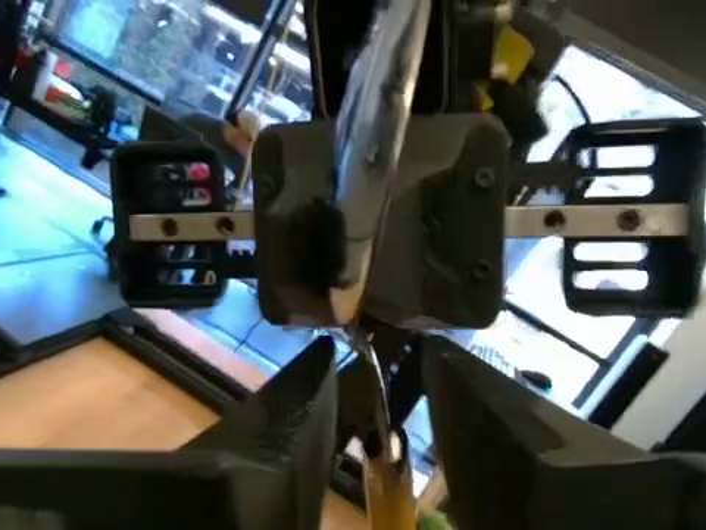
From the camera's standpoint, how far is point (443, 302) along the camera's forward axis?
0.13 m

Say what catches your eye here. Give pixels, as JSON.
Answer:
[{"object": "orange-handled spoon", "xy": [377, 479]}]

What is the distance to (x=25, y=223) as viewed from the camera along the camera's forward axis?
272.2 centimetres

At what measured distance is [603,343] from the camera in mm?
3141

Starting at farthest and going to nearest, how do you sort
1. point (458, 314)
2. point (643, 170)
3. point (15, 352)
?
1. point (15, 352)
2. point (643, 170)
3. point (458, 314)

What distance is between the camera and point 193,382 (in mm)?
685

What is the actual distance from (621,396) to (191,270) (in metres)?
2.67

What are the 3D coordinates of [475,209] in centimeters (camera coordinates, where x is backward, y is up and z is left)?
(-12.6, 1.4, -3.2)

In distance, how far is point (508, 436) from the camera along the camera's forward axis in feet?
0.21

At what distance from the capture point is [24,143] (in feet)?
11.97

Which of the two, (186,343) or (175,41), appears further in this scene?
(175,41)

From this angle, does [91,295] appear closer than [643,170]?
No

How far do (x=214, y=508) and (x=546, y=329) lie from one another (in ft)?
11.23

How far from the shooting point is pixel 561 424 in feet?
0.22

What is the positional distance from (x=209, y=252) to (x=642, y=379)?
2662 millimetres

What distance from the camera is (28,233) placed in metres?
2.64

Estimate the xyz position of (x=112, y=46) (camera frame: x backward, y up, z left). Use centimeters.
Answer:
(-359.7, 168.9, 186.0)

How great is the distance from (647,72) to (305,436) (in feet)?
11.78
